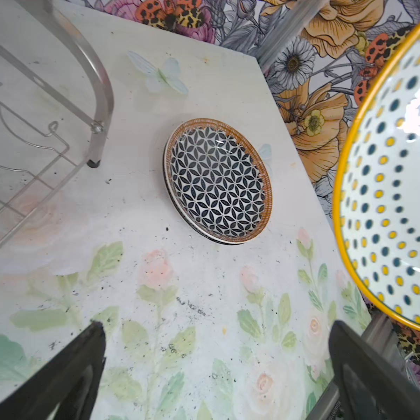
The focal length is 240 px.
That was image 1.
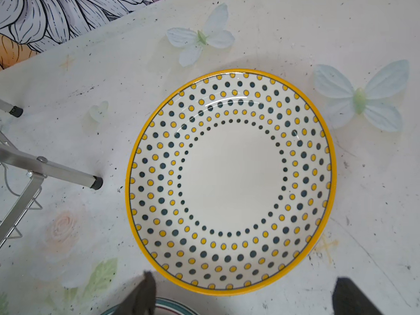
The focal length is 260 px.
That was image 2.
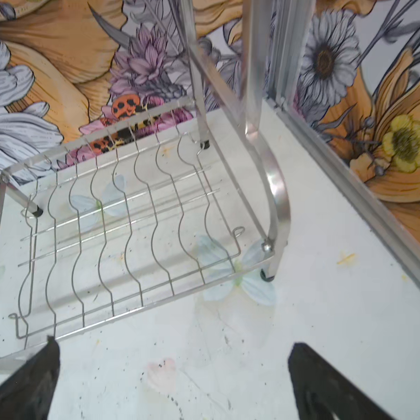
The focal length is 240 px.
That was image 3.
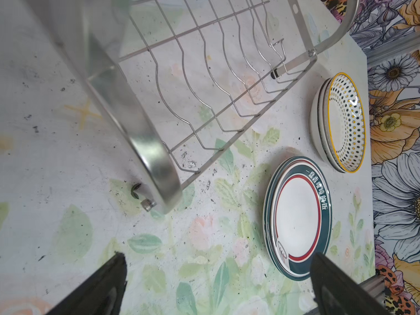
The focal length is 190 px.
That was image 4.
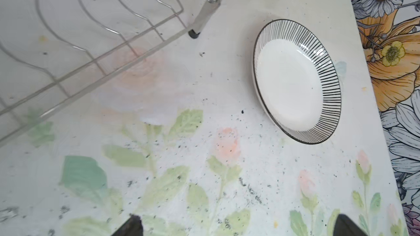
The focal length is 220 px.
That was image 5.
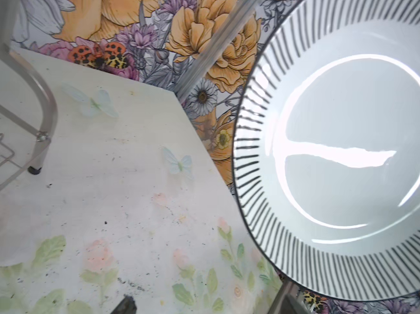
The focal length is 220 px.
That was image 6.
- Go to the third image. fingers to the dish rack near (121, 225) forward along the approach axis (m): 0.27
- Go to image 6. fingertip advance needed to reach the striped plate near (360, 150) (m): 0.09
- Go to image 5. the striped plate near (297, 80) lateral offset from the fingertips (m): right by 0.11
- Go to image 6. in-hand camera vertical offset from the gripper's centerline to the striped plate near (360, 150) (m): up by 0.04
